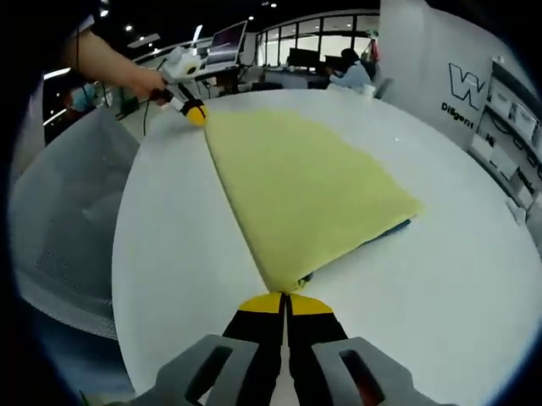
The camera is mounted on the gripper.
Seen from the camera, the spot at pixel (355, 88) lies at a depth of 159 centimeters.
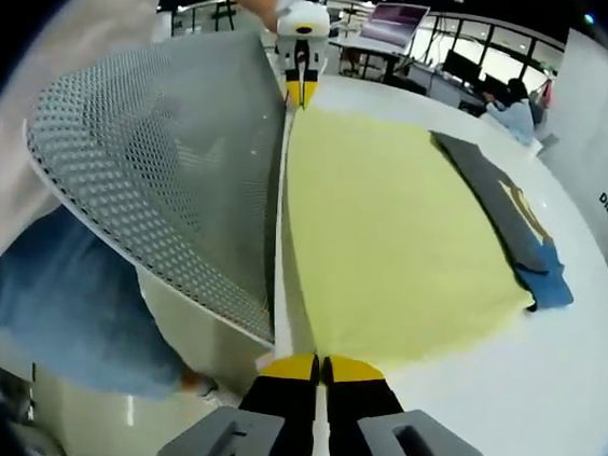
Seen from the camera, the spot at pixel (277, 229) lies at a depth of 19 centimeters.
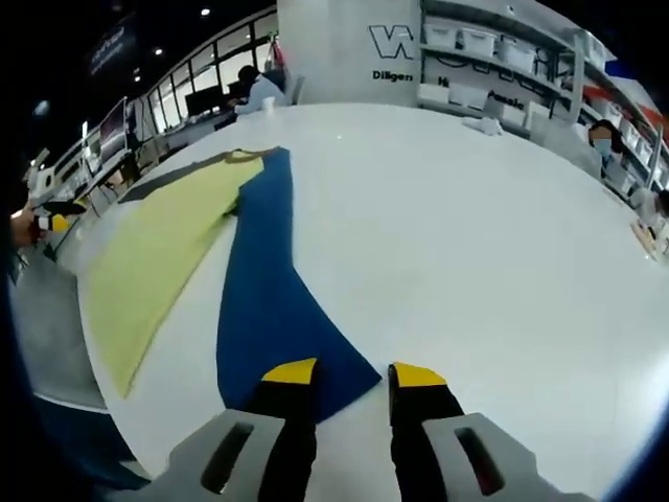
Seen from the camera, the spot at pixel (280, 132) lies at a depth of 51 centimeters.
